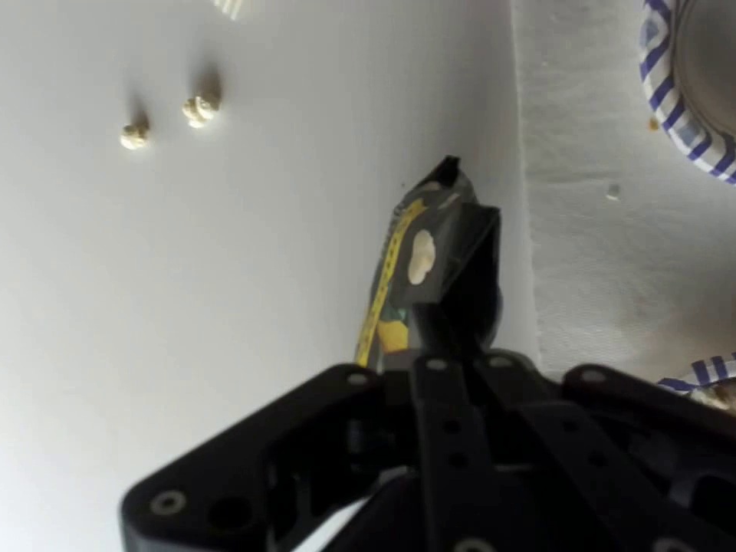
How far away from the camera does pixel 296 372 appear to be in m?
0.373

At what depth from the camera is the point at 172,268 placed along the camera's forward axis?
37.4 centimetres

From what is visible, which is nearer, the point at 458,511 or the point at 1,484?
the point at 458,511

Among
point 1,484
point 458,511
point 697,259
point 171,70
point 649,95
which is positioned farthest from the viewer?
point 1,484

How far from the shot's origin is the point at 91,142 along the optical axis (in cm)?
36.5

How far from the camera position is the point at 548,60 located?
1.002 feet

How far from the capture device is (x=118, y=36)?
34.6 cm

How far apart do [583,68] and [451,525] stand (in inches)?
11.34

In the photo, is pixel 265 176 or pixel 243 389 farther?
pixel 243 389

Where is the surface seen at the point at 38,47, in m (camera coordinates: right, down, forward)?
(-0.217, -0.151, 0.357)

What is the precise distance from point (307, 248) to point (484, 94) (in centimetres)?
13.7

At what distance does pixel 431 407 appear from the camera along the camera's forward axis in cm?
10.5

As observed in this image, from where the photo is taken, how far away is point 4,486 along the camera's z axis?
450 millimetres

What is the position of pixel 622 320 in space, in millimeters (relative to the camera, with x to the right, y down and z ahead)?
(139, 24, 319)

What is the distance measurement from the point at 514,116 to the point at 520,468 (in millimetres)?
252

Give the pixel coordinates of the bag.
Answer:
(399, 284)

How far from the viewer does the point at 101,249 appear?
0.381 metres

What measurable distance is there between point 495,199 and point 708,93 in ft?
0.373
